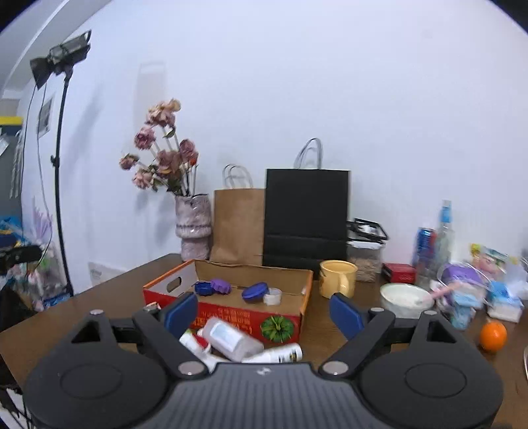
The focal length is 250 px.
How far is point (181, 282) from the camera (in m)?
0.606
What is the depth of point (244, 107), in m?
0.795
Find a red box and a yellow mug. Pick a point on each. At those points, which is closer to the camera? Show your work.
Red box: pixel (396, 273), depth ≈ 65.4 cm
Yellow mug: pixel (338, 274), depth ≈ 56.7 cm
Compare the depths: 56.7 < 65.4
Answer: yellow mug
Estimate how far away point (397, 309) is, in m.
0.408
